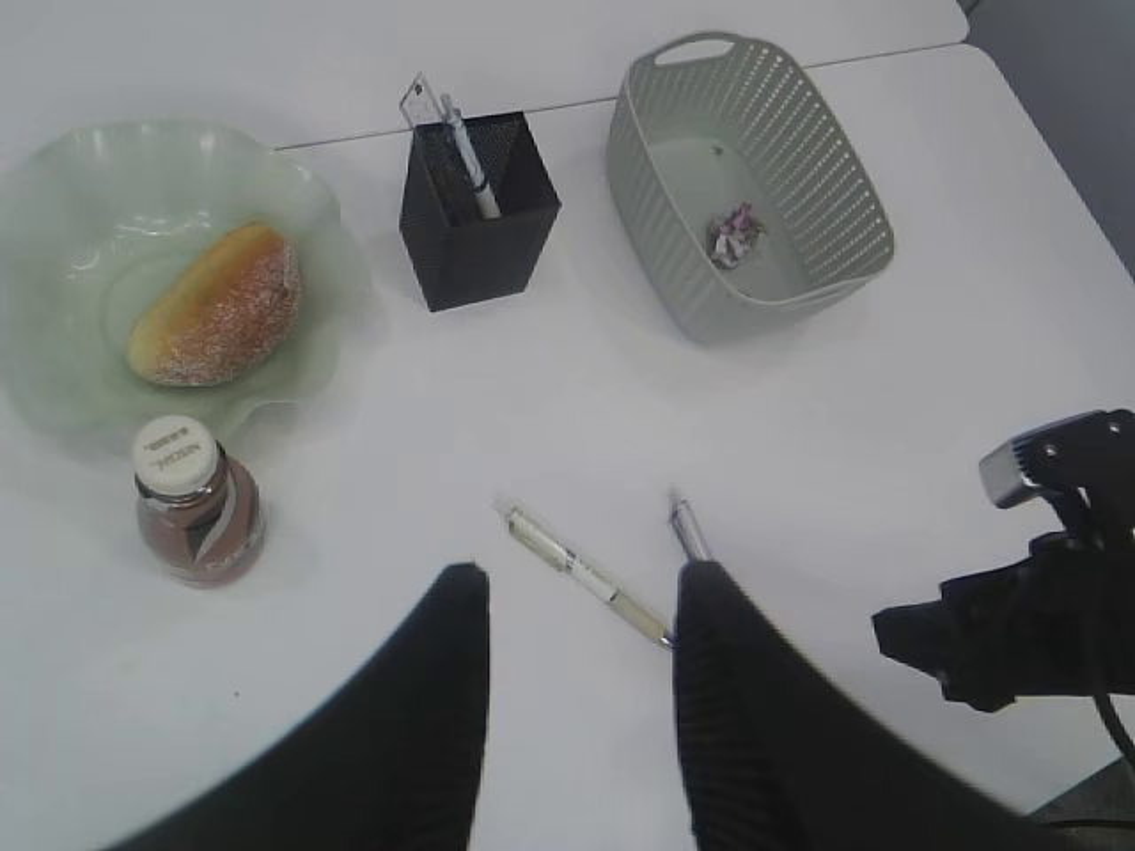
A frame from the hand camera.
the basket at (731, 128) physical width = 0.173 metres
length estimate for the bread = 0.112 metres
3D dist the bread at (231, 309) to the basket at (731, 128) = 0.418 metres
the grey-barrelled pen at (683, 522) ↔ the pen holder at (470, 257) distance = 0.221 metres
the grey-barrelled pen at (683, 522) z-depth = 0.577 metres
